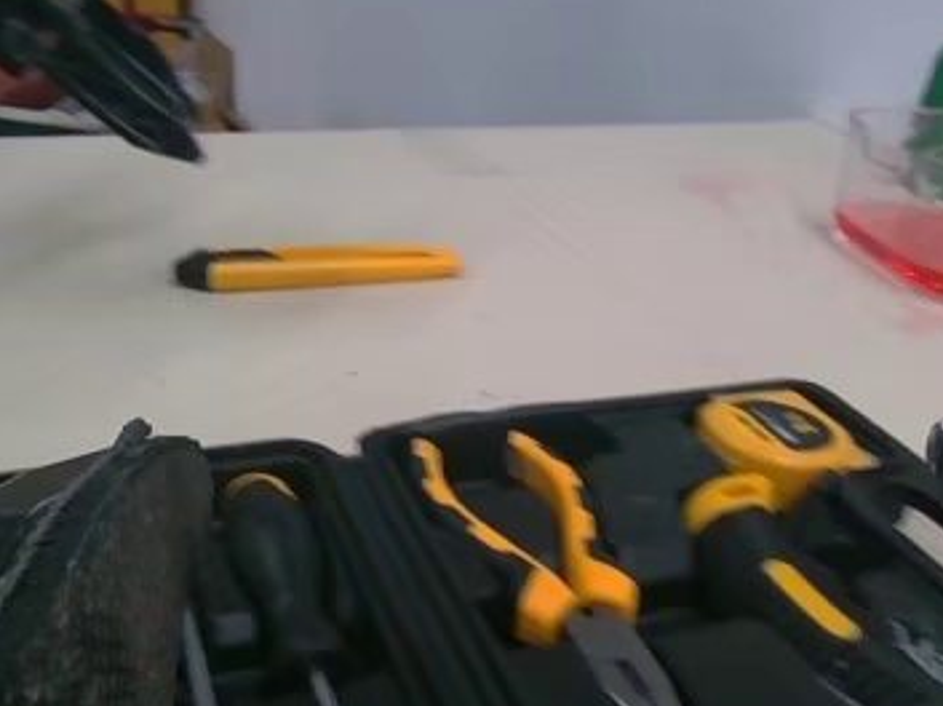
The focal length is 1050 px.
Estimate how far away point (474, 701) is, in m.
0.251
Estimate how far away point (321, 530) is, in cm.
31.3
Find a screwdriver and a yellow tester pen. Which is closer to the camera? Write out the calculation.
Screwdriver: pixel (268, 533), depth ~ 30.0 cm
Yellow tester pen: pixel (249, 266), depth ~ 51.2 cm
Compare the depths: 30.0 < 51.2
Closer to the camera: screwdriver
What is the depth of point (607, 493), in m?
0.336
